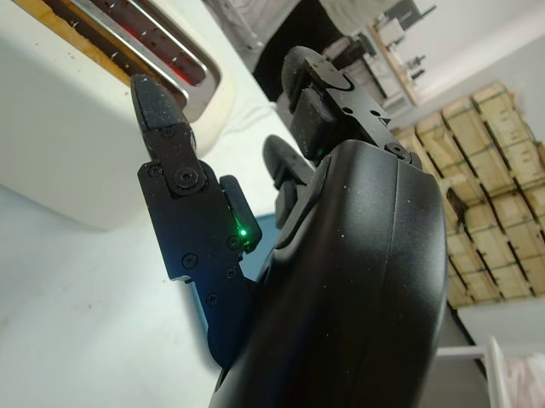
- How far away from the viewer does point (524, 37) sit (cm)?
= 224.7
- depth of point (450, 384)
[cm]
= 227.2
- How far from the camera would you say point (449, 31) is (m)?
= 2.565
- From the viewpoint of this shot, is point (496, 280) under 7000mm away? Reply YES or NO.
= YES
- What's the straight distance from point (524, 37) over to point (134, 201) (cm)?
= 356.5
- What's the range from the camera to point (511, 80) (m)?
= 2.363
